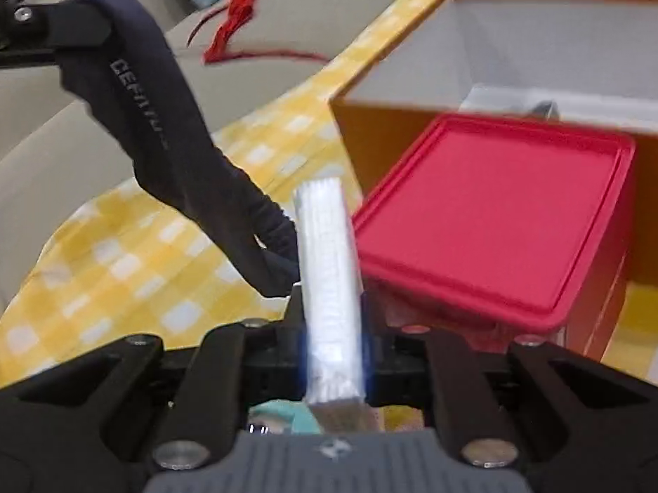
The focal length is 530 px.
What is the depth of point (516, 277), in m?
0.19
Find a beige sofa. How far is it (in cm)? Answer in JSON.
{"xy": [79, 141], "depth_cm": 76.0}
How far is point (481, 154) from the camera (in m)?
0.26
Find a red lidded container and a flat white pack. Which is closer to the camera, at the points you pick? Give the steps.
Red lidded container: pixel (494, 217), depth ≈ 22.0 cm
Flat white pack: pixel (328, 288), depth ≈ 11.8 cm
Depths: 11.8 < 22.0
Closer: flat white pack
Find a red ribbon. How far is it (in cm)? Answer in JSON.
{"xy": [241, 6], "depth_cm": 97.1}
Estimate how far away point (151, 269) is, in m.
0.45
